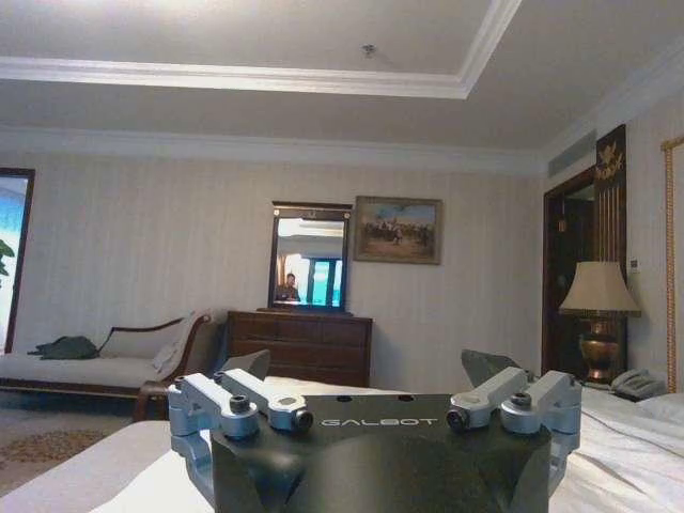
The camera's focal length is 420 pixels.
For pixel (155, 59) and pixel (547, 185), which is farther from the camera?

Pixel (547, 185).

Can you tell how far pixel (480, 81) is from the camera?

2.74 metres.

So how far away from us is pixel (583, 33) in this picture?

2.21 metres.

Compute the depth of pixel (48, 193) in camera coordinates.

3.88 metres.

